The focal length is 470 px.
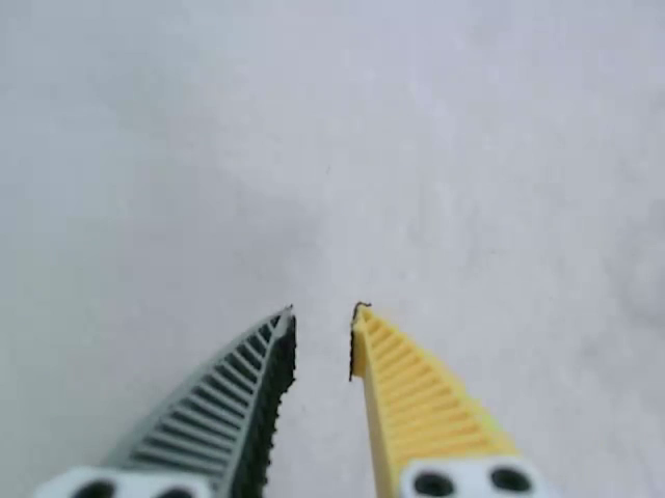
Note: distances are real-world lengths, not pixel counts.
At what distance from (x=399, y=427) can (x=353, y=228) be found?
0.114m

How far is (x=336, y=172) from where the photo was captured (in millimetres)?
202

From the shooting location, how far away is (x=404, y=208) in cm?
19.1

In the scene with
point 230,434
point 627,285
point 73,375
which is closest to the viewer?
point 230,434

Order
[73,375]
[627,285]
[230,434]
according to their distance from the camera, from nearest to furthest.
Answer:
[230,434], [627,285], [73,375]

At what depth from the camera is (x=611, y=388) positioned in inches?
6.55

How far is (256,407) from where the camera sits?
0.094 meters

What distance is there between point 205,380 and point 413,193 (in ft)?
0.398

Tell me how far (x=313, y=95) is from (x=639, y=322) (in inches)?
6.23

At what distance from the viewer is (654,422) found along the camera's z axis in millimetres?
162

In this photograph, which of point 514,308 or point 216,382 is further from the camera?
point 514,308

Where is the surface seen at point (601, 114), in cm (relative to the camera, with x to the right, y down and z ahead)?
(10.2, -5.2, 18.0)

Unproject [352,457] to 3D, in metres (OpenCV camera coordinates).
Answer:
(0.007, 0.081, 0.184)

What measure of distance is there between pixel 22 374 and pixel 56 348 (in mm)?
24

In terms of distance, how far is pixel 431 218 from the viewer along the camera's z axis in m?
0.188

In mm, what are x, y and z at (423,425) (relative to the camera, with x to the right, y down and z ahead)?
(17, 34, 90)

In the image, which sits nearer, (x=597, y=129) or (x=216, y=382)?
(x=216, y=382)

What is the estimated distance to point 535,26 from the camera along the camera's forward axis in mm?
191

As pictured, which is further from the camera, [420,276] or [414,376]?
[420,276]

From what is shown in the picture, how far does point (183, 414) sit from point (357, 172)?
133 millimetres

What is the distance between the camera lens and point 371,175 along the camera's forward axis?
197 mm

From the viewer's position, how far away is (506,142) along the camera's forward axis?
18.6cm

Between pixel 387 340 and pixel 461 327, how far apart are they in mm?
74
